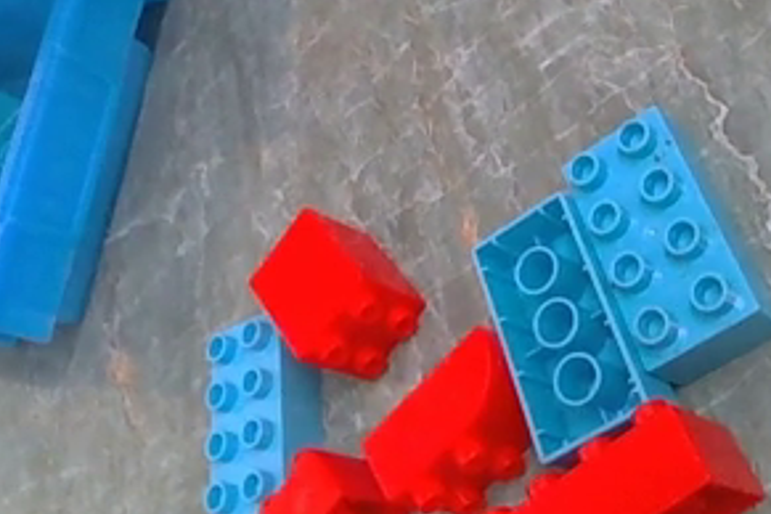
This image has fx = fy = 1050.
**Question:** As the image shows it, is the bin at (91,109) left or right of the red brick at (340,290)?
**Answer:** left

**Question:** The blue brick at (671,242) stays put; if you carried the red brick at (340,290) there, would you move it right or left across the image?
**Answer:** right

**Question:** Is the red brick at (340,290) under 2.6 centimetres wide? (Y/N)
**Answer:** N

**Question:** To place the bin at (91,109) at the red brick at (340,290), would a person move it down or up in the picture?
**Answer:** down

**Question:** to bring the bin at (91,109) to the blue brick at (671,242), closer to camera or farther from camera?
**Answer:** closer

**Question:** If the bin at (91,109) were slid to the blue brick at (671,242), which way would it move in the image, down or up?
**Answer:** down

